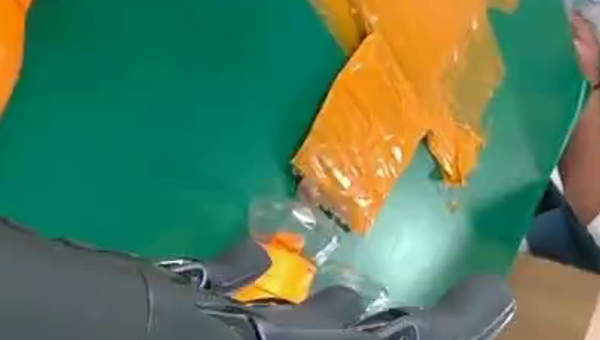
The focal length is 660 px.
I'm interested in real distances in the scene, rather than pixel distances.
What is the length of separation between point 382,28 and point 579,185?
49.8 centimetres

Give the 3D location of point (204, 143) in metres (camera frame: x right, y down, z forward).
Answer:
(-0.055, -0.016, 0.391)

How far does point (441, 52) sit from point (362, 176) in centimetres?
14.2

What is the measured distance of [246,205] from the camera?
43.2 cm

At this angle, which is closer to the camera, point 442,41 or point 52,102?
point 52,102

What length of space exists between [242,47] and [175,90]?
0.181 ft

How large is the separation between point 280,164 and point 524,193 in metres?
0.435

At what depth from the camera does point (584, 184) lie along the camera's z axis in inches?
33.51

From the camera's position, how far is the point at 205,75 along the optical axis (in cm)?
38.0

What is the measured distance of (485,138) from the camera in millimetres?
664

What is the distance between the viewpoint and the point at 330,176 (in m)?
0.475

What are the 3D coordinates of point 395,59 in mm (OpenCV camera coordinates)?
(76, -87, 510)

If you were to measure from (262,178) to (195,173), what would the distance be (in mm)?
59

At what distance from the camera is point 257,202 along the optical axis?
43.5cm

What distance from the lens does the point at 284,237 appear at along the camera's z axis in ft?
1.326

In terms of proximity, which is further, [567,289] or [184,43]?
[567,289]

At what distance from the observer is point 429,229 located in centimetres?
61.7

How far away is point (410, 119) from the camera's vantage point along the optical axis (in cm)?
53.7

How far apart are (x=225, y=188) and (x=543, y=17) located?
18.88 inches

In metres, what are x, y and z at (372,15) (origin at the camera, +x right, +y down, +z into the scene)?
(0.054, -0.114, 0.476)

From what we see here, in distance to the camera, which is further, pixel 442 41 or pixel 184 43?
pixel 442 41
